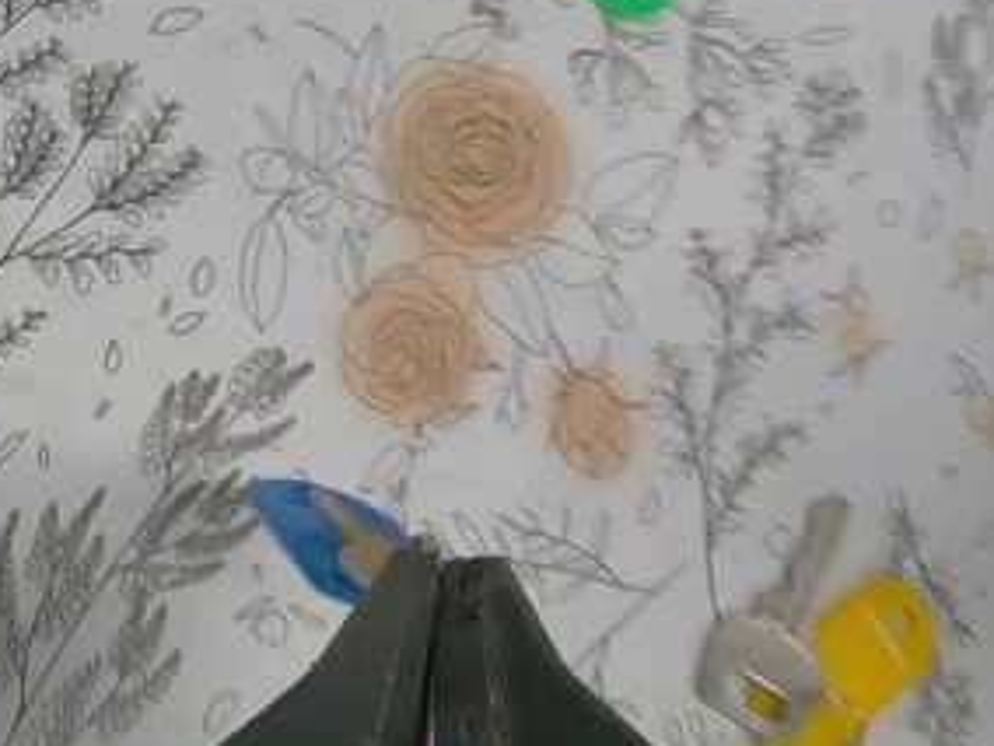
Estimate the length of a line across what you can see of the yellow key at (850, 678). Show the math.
Real span ≈ 2.0 cm
Edges: (813, 644), (882, 709)
Apparent span = √((882 − 813)² + (709 − 644)²) = 95 px
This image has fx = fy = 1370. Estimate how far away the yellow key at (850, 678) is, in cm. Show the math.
Depth = focal length × real span / apparent span = 1370 × 2.0 / 95 = 28.8 cm
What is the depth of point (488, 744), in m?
0.090
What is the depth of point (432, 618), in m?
0.119
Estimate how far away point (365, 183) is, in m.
0.255
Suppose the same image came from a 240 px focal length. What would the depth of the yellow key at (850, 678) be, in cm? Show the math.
Depth = focal length × real span / apparent span = 240 × 2.0 / 95 = 5.1 cm
